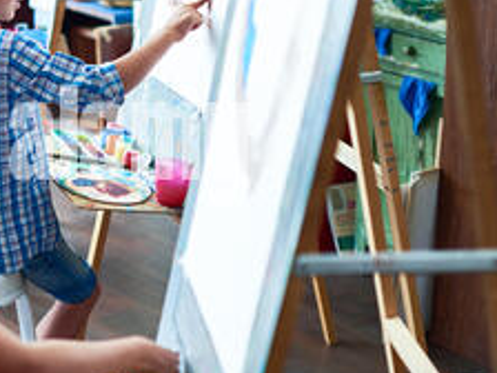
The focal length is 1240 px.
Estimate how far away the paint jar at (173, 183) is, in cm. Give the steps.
Opposite edges: (173, 158), (173, 209)
Real span ≈ 9.7 cm
Span in the image = 209 − 158 = 51 px
Distance from the camera = focal length × real span ÷ span in the image = 1240 × 9.7 ÷ 51 = 235.8 cm
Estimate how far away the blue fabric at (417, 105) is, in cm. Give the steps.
Opposite edges: (417, 76), (417, 134)
Real span ≈ 14.8 cm
Span in the image = 134 − 76 = 58 px
Distance from the camera = focal length × real span ÷ span in the image = 1240 × 14.8 ÷ 58 = 316.4 cm
